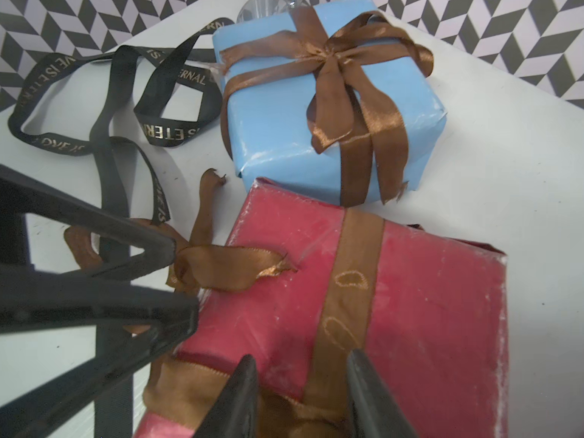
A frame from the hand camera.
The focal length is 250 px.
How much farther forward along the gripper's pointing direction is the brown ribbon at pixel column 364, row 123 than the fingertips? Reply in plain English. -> The fingertips would draw even with the brown ribbon at pixel column 364, row 123 after a forward move of 0.101m.
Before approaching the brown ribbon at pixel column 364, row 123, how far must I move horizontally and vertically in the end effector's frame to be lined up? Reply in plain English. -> To line the gripper up with the brown ribbon at pixel column 364, row 123 in its own frame, it should move 0.045m to the right and 0.067m up.
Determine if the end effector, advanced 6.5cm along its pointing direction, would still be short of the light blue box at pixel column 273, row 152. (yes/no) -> yes
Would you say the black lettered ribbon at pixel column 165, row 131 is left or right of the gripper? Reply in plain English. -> Relative to the end effector, the black lettered ribbon at pixel column 165, row 131 falls on the left.
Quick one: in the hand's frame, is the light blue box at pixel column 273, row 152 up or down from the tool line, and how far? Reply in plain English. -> The up/down offset of the light blue box at pixel column 273, row 152 from the tool axis, in the gripper frame, is 0.053m up.
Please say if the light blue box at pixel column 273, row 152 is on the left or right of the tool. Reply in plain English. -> The lateral correction needed for the light blue box at pixel column 273, row 152 is to the left.
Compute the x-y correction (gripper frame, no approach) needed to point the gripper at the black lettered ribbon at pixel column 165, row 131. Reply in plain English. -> The alignment correction needed for the black lettered ribbon at pixel column 165, row 131 in the gripper's own frame is 0.122m to the left and 0.048m up.
